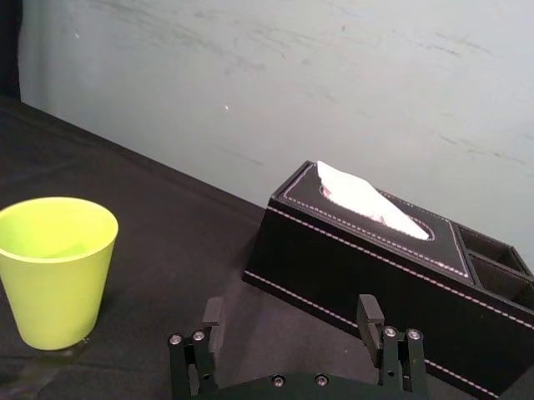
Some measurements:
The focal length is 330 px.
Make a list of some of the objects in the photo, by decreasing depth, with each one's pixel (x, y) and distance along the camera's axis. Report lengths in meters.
white tissue: [352, 192]; 0.309 m
black leather tissue box: [470, 293]; 0.245 m
yellow-green plastic cup: [56, 252]; 0.220 m

